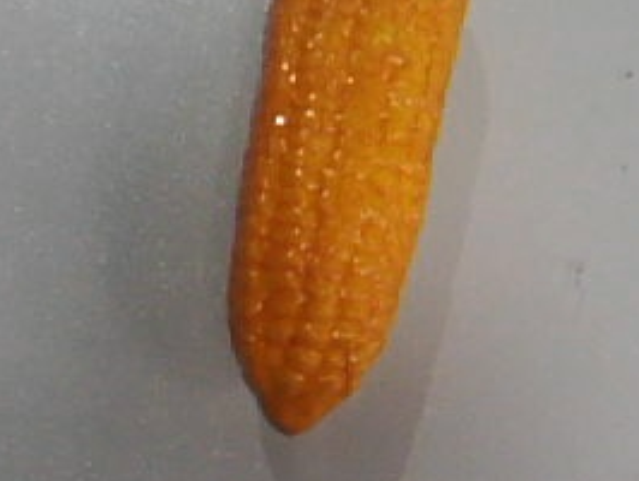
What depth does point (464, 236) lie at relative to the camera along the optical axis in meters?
0.288

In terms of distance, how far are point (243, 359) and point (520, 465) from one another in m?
0.072

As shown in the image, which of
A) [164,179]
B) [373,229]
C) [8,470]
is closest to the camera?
[373,229]

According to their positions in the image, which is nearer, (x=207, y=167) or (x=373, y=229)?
(x=373, y=229)

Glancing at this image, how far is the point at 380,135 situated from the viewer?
252 millimetres

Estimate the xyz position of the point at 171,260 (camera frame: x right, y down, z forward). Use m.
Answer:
(-0.036, 0.005, 0.285)

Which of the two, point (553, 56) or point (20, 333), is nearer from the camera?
point (20, 333)

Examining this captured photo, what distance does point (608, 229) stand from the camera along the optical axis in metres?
0.289

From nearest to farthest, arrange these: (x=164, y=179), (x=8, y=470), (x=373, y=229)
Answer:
(x=373, y=229) < (x=8, y=470) < (x=164, y=179)

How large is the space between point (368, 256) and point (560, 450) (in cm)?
7.0

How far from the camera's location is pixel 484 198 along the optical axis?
29.1 centimetres

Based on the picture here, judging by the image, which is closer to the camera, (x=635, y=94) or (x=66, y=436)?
(x=66, y=436)

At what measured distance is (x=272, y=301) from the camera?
0.803 ft

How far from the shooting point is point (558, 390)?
0.277 metres

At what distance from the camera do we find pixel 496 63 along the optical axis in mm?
302

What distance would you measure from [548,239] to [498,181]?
0.019m

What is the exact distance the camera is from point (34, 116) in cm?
29.6

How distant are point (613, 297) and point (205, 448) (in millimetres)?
104

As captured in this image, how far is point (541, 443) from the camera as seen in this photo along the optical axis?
27.4 centimetres

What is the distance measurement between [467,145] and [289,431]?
0.292 feet

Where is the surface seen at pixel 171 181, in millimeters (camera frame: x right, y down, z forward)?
(-36, -14, 291)

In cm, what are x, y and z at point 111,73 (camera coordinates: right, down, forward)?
(-5.2, -4.2, 29.9)
